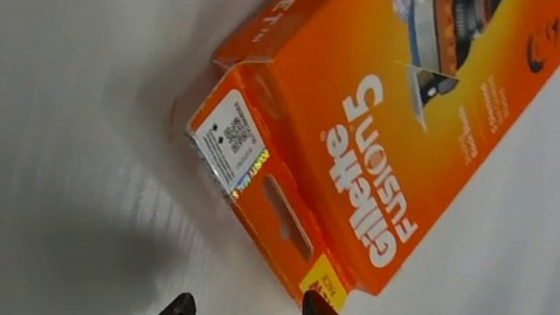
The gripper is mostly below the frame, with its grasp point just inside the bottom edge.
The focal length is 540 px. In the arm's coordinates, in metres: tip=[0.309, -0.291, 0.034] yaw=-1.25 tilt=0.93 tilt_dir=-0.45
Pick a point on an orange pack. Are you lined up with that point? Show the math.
Orange pack: pixel (364, 96)
Where the gripper would land if it went straight down: (193, 283)
Error right in the image: about 0.046 m
Error up in the image: about 0.055 m
Image right, in the arm's axes = (cos(yaw), sin(yaw)) = (cos(-1.25), sin(-1.25)) = (0.315, -0.949)
Image up, in the arm's axes = (-sin(yaw), cos(yaw)) = (0.949, 0.315)
Move = error right * image right + error up * image up = 0.046 * (0.315, -0.949) + 0.055 * (0.949, 0.315) = (0.067, -0.026) m
New position = tip + move = (0.309, -0.291) + (0.067, -0.026) = (0.376, -0.317) m
Length of the move = sqrt(0.067^2 + (-0.026)^2) = 0.072 m
Lined up (within 0.02 m)? 0.072 >= 0.02, so no
